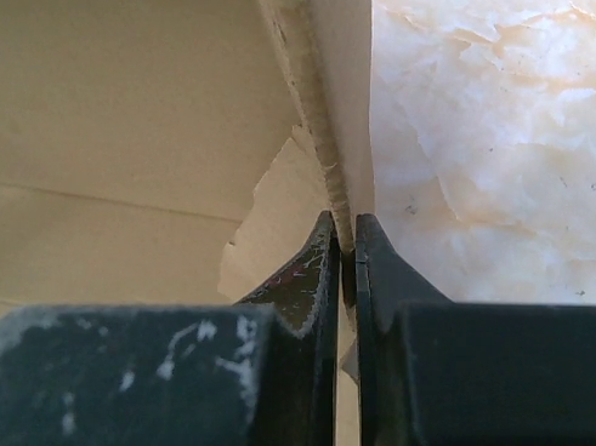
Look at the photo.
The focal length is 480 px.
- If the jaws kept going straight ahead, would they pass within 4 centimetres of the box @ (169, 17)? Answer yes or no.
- No
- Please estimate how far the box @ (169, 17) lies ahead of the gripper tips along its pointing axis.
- Approx. 55 millimetres
